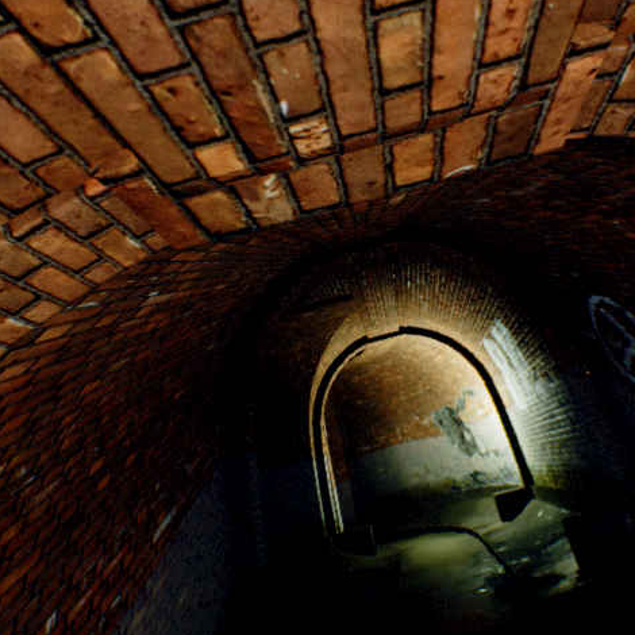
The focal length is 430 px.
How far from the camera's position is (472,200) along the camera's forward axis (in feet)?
10.4

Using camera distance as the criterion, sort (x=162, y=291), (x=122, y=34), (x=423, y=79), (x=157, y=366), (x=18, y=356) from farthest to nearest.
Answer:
(x=157, y=366) > (x=162, y=291) > (x=18, y=356) > (x=423, y=79) > (x=122, y=34)

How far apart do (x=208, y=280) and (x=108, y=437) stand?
1.24 meters

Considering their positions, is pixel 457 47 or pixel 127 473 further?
pixel 127 473

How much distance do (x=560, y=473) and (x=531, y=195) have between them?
6515 millimetres

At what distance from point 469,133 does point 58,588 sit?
3.25 m

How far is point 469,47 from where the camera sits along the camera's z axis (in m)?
0.67

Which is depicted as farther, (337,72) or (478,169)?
(478,169)

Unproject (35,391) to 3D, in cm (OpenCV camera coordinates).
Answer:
(-120, 30, 203)

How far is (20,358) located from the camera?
171 cm

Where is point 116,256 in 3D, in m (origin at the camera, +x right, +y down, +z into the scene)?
(-0.49, -0.16, 1.12)

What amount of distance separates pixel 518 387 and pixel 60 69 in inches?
352

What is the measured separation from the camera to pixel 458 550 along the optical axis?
8.66m

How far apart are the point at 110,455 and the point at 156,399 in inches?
24.2

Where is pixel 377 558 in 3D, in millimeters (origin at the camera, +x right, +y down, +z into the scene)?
(1266, 4769, 9144)

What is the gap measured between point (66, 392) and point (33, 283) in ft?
4.81

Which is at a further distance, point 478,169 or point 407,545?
point 407,545

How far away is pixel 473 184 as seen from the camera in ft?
8.28

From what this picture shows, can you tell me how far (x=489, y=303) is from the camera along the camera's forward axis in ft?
23.9

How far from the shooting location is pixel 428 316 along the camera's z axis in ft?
32.4

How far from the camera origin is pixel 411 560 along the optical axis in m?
8.99

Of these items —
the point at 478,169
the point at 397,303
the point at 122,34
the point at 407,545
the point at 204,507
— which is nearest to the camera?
the point at 122,34

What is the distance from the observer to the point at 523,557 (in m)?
6.31
